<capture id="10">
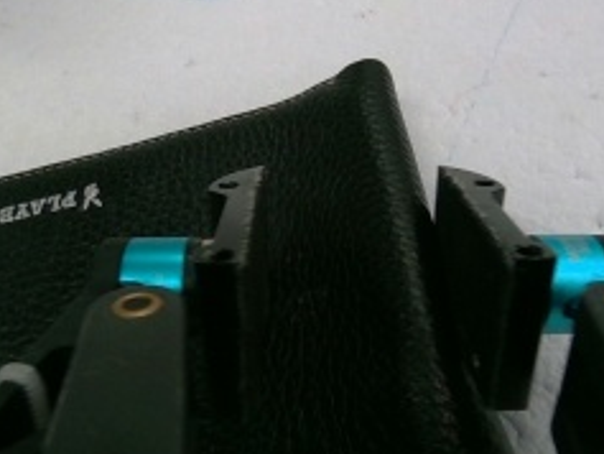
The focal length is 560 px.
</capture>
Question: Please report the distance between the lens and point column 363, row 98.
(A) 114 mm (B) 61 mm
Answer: (A)

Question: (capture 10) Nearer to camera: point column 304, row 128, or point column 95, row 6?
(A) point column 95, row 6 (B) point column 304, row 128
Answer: (B)

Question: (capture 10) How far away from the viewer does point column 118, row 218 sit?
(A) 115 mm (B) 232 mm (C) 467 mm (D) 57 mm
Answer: (A)

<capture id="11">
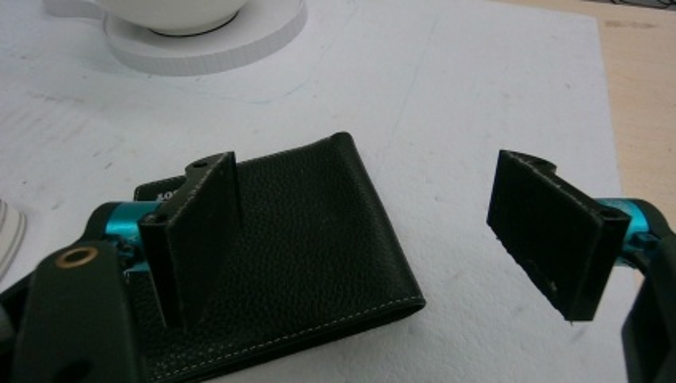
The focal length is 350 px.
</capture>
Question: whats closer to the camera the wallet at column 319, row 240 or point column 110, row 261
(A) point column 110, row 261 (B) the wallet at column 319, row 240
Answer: (A)

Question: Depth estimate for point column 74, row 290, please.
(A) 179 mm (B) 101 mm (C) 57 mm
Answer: (C)

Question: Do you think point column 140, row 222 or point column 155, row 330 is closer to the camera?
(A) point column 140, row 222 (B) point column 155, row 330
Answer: (A)

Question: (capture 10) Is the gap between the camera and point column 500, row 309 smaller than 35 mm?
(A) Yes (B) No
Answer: (B)

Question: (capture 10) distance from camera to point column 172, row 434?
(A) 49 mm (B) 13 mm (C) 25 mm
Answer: (A)

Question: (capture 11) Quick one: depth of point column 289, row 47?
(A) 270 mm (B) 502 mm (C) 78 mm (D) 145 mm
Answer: (A)

